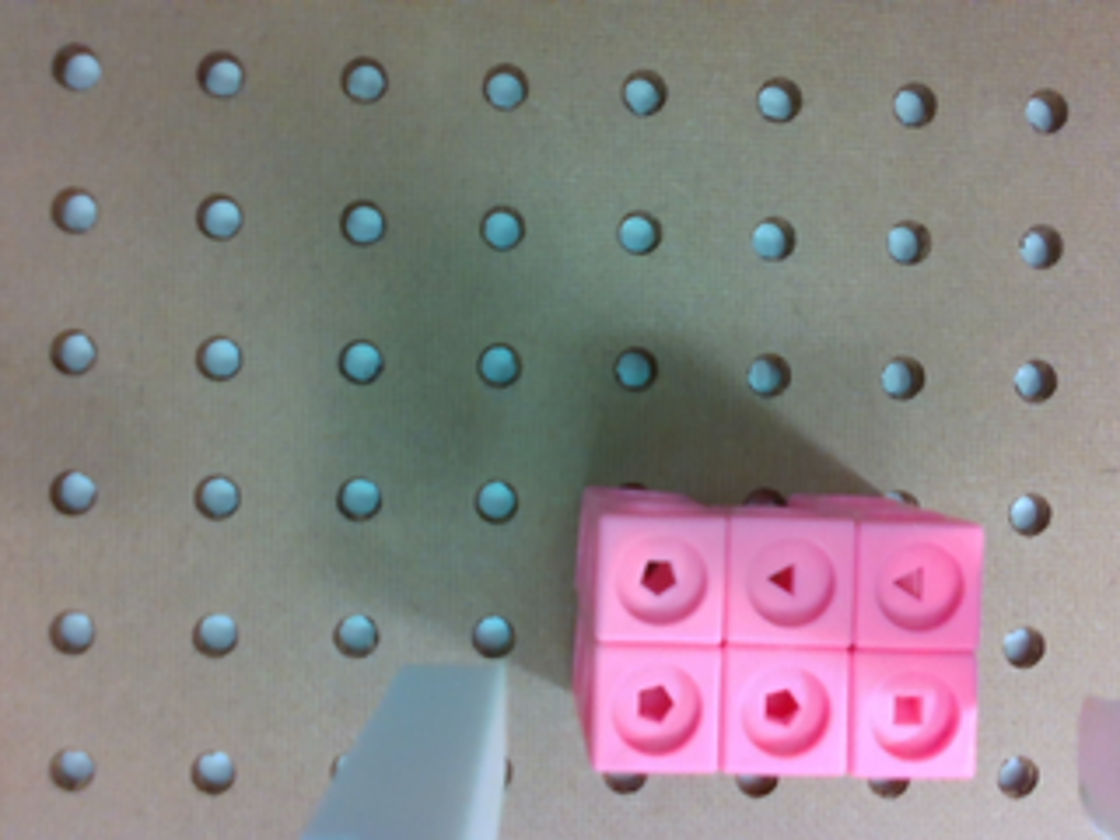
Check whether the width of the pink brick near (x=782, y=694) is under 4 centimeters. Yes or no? yes
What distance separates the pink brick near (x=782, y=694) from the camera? The distance from the camera to the pink brick near (x=782, y=694) is 17 centimeters.
